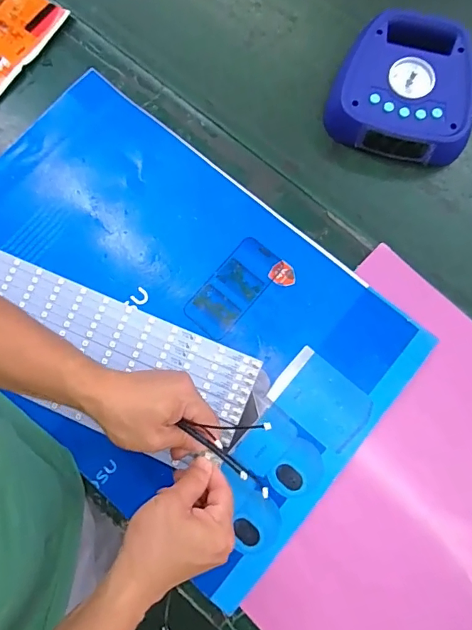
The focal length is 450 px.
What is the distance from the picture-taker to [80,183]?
51.5 cm

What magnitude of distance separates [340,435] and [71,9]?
0.600m

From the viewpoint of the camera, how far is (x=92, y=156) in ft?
1.702

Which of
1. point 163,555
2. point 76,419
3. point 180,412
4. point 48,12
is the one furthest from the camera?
point 48,12

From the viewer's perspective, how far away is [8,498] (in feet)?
1.082

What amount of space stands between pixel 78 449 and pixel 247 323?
21.6cm

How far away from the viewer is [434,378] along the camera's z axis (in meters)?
0.473

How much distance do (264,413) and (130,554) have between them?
185mm

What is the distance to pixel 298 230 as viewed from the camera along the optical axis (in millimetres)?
502

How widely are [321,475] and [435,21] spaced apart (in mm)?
511

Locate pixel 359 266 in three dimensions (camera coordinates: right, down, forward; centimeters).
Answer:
(13.5, -5.4, 49.2)

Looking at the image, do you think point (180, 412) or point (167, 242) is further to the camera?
point (167, 242)

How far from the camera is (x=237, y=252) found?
1.637 ft

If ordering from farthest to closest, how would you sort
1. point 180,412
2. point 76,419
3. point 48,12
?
point 48,12 → point 76,419 → point 180,412

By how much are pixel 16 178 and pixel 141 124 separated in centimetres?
15.8

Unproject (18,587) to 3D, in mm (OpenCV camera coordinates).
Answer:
(-155, 193, 327)

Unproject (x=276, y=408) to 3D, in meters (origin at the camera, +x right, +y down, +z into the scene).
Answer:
(0.042, 0.096, 0.474)

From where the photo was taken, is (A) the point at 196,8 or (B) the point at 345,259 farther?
(A) the point at 196,8

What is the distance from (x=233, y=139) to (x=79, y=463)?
15.57 inches

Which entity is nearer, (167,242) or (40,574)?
(40,574)

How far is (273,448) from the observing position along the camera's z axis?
0.467m

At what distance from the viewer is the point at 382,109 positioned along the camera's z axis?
1.602 feet

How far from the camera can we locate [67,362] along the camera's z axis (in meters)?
0.351
